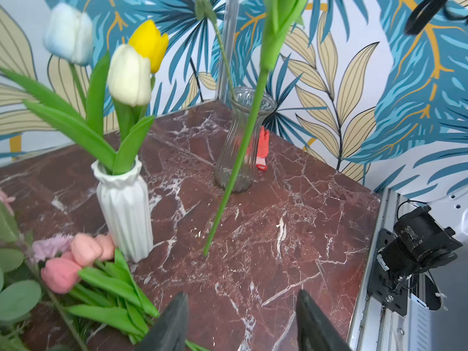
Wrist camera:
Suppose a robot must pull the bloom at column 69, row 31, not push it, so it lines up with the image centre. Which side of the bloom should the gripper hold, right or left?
Right.
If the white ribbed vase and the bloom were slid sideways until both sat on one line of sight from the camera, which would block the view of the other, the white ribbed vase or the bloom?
The bloom.
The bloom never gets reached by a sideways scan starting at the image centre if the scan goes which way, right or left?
Right.
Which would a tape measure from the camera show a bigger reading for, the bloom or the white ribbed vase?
The white ribbed vase.
